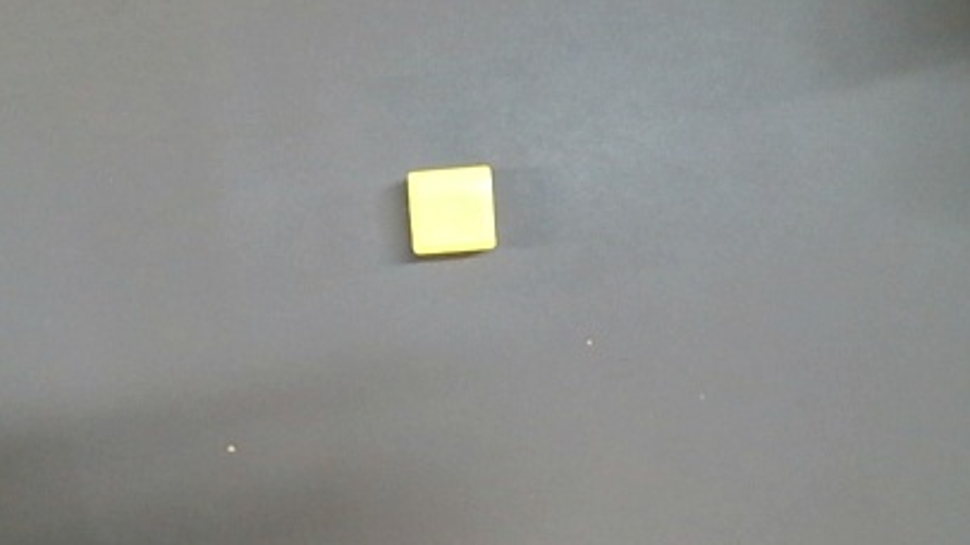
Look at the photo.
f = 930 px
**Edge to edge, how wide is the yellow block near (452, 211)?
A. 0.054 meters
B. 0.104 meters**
A

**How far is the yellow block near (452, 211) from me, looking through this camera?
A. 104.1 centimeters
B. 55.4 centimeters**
B

